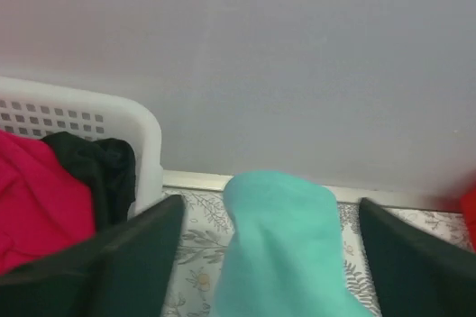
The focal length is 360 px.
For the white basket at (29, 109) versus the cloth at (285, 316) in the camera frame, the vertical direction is up.
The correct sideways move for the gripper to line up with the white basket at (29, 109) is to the left.
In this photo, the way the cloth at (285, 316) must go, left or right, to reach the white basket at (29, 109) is left.
